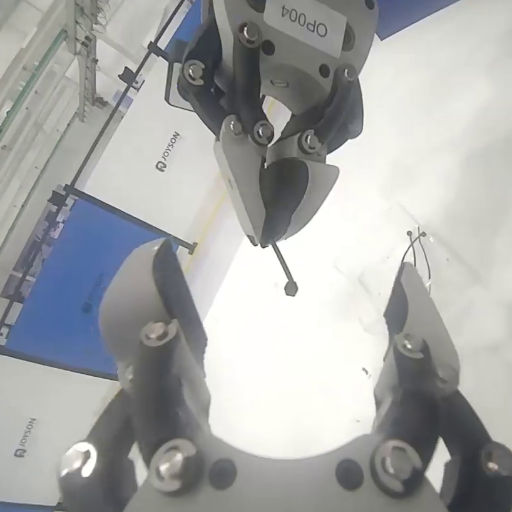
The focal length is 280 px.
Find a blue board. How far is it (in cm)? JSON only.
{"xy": [56, 322], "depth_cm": 225.4}
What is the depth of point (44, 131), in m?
3.011
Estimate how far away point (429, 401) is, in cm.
7.6
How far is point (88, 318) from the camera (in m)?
2.337
